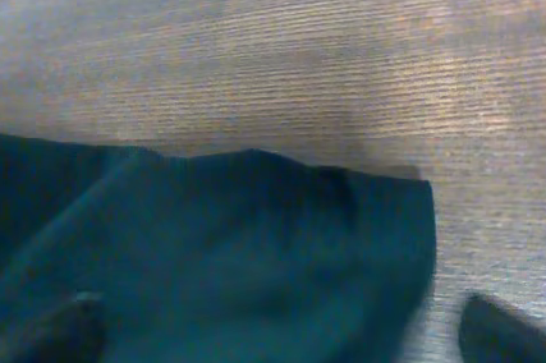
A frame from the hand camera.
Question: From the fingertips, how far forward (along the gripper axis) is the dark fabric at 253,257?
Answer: 7.5 centimetres.

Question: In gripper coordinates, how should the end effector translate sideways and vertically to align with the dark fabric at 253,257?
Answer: 1.1 centimetres to the left and 4.2 centimetres down.

